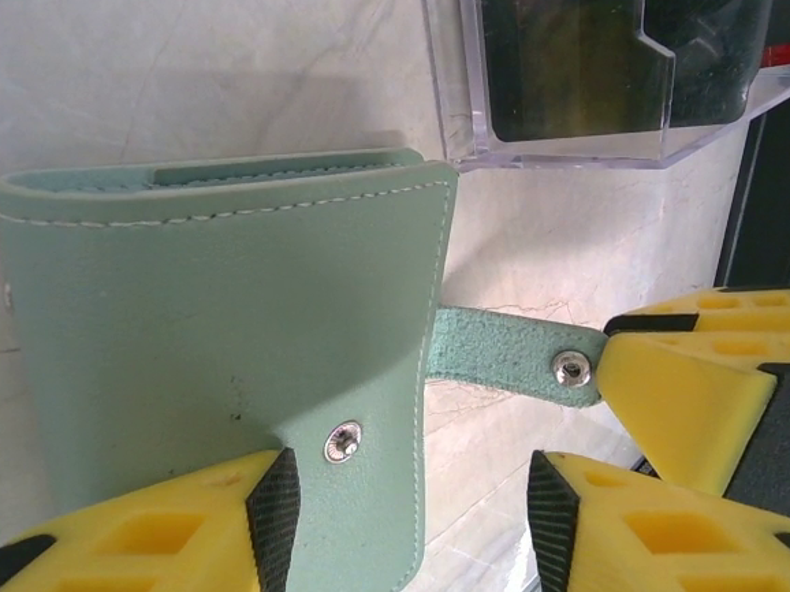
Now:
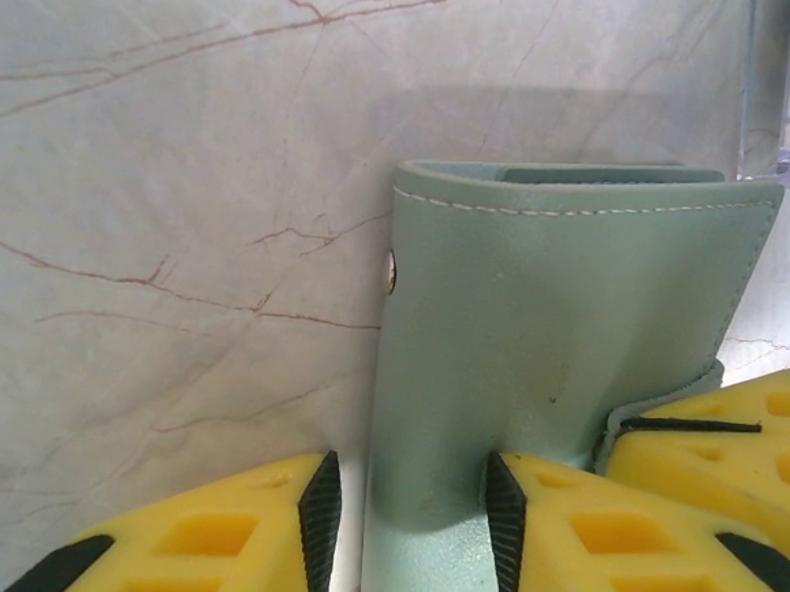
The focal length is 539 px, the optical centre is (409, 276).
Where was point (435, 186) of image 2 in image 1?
[24, 194]
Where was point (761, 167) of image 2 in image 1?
[467, 149]
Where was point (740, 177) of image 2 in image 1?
[449, 158]
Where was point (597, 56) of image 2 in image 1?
[255, 48]
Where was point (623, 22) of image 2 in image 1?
[280, 13]
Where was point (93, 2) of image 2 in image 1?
out of view
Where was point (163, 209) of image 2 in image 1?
out of view
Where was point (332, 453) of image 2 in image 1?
on the gripper
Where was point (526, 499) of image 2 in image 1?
on the gripper
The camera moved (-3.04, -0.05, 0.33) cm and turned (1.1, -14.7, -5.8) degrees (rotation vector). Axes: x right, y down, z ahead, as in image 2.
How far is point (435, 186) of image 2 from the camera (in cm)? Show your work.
In image 1: (24, 194)
Lens distortion: small
With the camera's turn undone = (24, 194) rotated by (-1.1, 14.7, 5.8) degrees = (212, 187)
Parallax in x = 212 - 435 = -223 px
Pixels from centre = 212 - 409 = -197 px
Depth = (focal length * move right - pixels from centre * move ahead) / parallax = (539 * (-3.04) - (-197) * 0.33) / (-223) = (-1638.56 - (-65.01)) / (-223) = -1573.55 / (-223) = 7.1 cm
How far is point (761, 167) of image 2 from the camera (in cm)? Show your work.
In image 1: (467, 149)
Lens distortion: small
With the camera's turn undone = (467, 149) rotated by (-1.1, 14.7, 5.8) degrees = (627, 166)
Parallax in x = 627 - 761 = -134 px
Pixels from centre = 627 - 409 = 218 px
Depth = (focal length * move right - pixels from centre * move ahead) / parallax = (539 * (-3.04) - 218 * 0.33) / (-134) = (-1638.56 - 71.94) / (-134) = -1710.5 / (-134) = 12.8 cm
